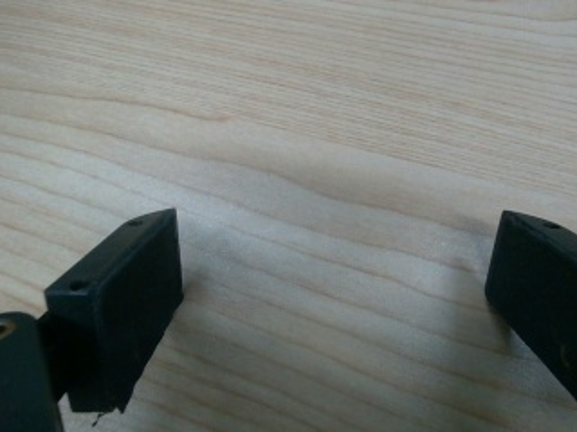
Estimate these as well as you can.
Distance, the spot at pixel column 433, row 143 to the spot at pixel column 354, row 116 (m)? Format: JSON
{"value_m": 0.027}
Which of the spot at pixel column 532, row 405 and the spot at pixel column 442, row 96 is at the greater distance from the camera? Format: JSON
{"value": "spot at pixel column 442, row 96"}
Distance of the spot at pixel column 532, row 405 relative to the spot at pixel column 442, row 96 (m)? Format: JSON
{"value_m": 0.095}
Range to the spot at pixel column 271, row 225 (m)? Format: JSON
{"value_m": 0.110}
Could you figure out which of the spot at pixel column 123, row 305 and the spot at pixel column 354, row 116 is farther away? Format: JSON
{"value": "spot at pixel column 354, row 116"}
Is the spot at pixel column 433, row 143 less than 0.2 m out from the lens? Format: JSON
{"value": true}
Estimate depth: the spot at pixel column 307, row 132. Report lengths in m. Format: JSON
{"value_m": 0.125}
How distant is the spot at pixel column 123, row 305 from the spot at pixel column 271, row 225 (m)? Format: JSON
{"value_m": 0.051}
